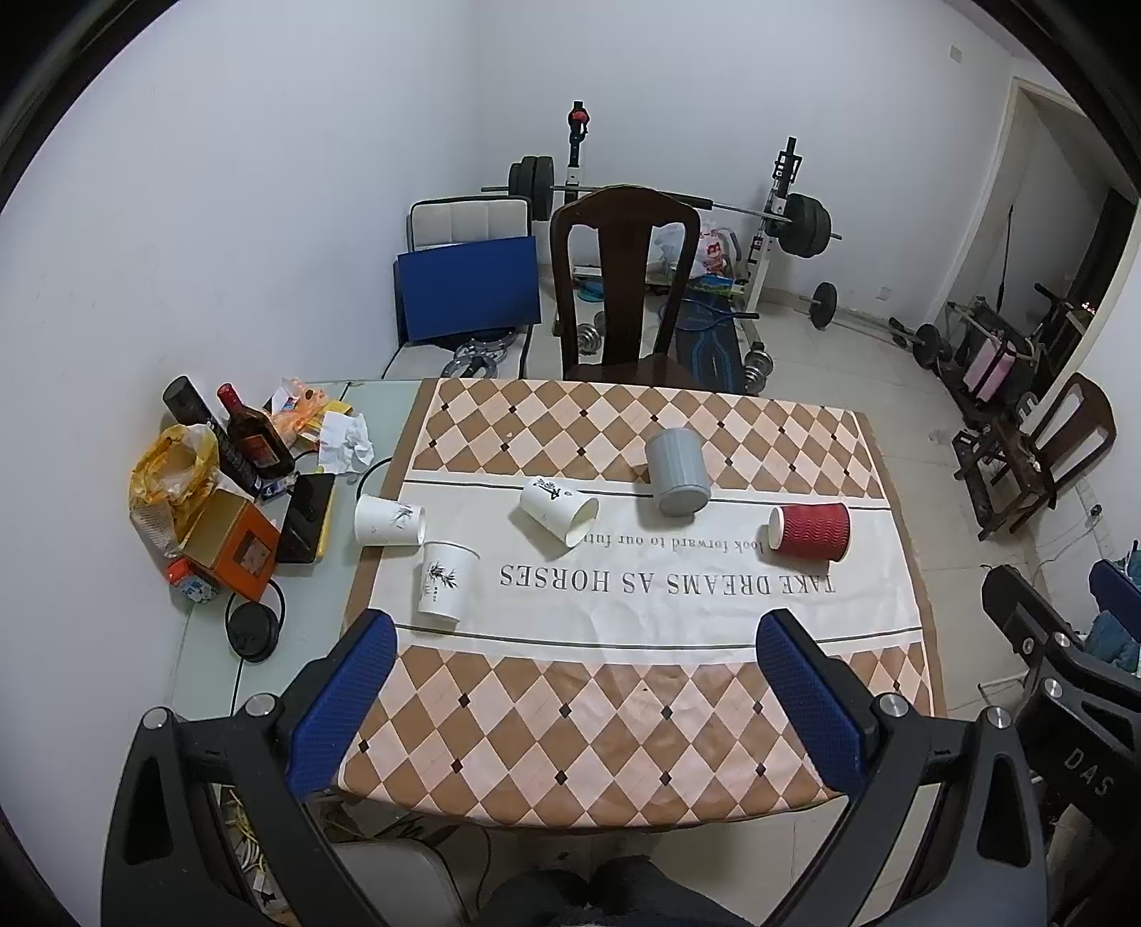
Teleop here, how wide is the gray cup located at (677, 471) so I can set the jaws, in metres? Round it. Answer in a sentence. The true width of the gray cup located at (677, 471) is 0.08 m.
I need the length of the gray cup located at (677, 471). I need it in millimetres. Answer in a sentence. The span of the gray cup located at (677, 471) along its longest direction is 131 mm.
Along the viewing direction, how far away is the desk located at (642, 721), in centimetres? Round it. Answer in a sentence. The distance from the camera to the desk located at (642, 721) is 46 cm.
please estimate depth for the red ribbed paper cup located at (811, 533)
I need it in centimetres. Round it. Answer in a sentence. The red ribbed paper cup located at (811, 533) has a depth from the camera of 54 cm.
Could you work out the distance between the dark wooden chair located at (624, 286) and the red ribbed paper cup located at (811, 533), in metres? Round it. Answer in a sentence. Between the dark wooden chair located at (624, 286) and the red ribbed paper cup located at (811, 533), the distance is 0.88 m.
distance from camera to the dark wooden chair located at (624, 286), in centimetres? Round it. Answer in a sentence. The depth of the dark wooden chair located at (624, 286) is 114 cm.
